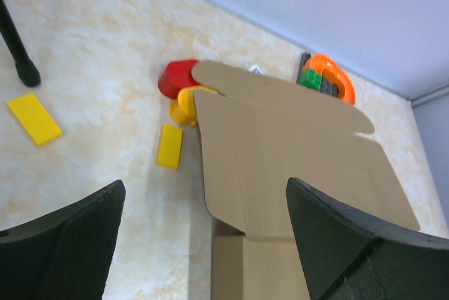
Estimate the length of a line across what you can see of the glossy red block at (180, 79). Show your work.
Physical size ~ 4.3 cm
Edges: (159, 79), (193, 79)
Apparent size = 193 - 159 = 34 px
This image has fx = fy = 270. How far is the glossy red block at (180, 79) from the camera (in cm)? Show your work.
Distance from the camera = focal length * physical size / apparent size = 270 * 4.3 / 34 = 34.1 cm
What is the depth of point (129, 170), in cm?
30.1
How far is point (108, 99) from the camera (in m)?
0.315
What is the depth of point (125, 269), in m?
0.267
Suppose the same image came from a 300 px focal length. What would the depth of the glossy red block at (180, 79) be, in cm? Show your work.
Distance from the camera = focal length * physical size / apparent size = 300 * 4.3 / 34 = 37.9 cm
